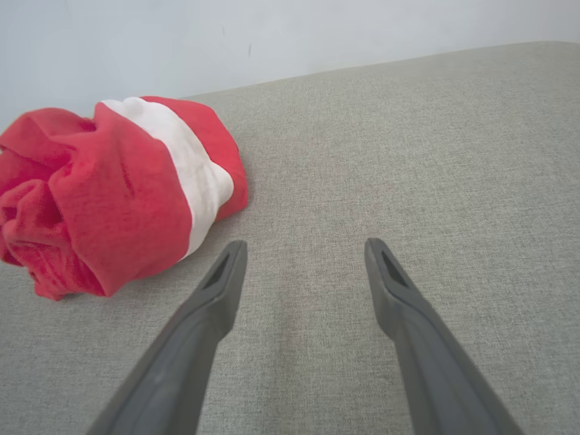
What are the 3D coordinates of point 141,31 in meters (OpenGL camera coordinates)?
(-0.246, 0.308, -0.522)

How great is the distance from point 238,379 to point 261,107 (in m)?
0.274

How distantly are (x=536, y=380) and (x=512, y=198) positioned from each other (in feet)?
0.364

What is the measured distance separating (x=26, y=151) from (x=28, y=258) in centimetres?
5.1

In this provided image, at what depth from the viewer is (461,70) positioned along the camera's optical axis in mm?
304

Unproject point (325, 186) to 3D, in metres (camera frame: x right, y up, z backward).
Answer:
(0.027, 0.023, -0.219)

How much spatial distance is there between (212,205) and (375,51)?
0.463 metres

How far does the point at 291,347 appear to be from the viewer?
15.2 cm

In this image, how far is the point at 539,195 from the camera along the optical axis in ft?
0.569

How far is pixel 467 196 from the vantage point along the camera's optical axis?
7.32 inches

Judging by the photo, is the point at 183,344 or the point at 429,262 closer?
the point at 183,344

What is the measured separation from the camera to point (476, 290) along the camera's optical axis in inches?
5.73

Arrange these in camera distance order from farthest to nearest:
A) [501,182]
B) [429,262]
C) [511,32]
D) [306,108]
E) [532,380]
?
[511,32]
[306,108]
[501,182]
[429,262]
[532,380]

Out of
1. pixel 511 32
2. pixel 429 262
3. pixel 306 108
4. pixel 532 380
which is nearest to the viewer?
pixel 532 380

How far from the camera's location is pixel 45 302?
211 mm

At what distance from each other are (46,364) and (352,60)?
0.557m

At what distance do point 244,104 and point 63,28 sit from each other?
0.421 m

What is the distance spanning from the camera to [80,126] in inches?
6.61

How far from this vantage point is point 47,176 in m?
0.148

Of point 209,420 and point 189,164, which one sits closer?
point 209,420

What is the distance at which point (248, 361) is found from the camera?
153 millimetres

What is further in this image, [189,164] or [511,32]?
[511,32]

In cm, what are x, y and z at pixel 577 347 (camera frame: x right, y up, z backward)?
(13.5, -6.0, -11.8)
